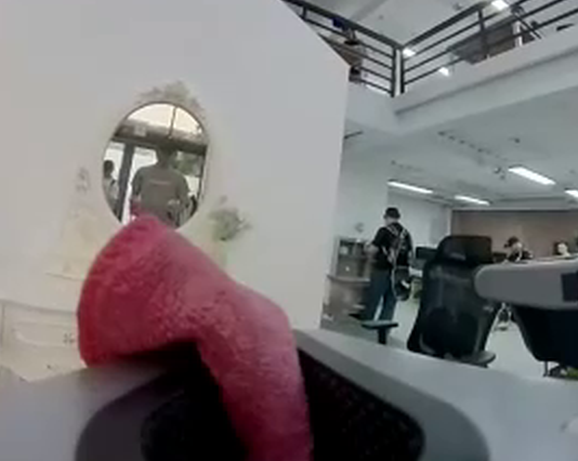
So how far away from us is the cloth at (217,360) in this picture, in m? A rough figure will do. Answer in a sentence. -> The cloth at (217,360) appears at a camera distance of 0.07 meters.
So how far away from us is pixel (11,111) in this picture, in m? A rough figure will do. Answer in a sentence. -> Pixel (11,111) appears at a camera distance of 1.05 meters.
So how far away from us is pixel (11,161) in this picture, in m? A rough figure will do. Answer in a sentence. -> Pixel (11,161) appears at a camera distance of 1.07 meters.
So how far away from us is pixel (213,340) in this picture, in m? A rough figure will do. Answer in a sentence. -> Pixel (213,340) appears at a camera distance of 0.07 meters.
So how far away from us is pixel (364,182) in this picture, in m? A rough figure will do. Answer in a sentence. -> Pixel (364,182) appears at a camera distance of 5.74 meters.
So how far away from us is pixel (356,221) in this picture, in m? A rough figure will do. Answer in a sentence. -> Pixel (356,221) appears at a camera distance of 5.74 meters.
